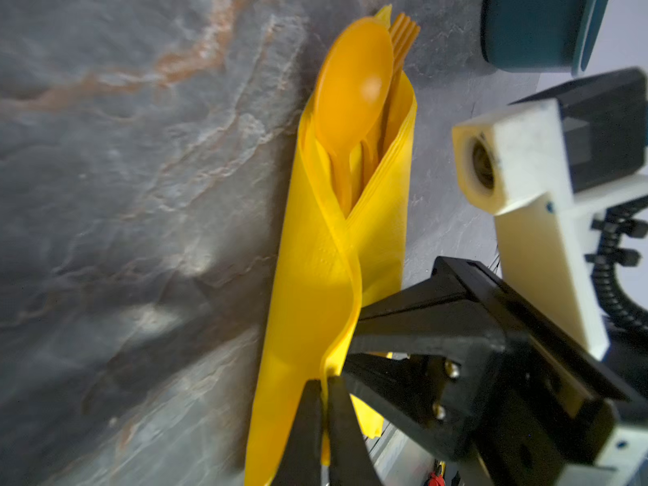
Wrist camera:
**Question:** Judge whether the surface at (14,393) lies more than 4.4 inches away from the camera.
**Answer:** No.

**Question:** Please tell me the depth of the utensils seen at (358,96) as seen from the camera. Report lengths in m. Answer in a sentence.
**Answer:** Measured from the camera, the utensils seen at (358,96) is 0.107 meters away.

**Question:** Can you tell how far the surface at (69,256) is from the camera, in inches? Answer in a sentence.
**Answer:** Looking through the camera, the surface at (69,256) is about 2.5 inches away.

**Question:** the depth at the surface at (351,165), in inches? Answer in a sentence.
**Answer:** The surface at (351,165) sits 4.9 inches from the camera.

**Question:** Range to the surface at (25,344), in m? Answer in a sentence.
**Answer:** Looking through the camera, the surface at (25,344) is about 0.062 meters away.

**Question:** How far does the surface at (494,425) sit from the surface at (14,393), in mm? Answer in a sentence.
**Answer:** distance from the surface at (14,393) to the surface at (494,425) is roughly 156 millimeters

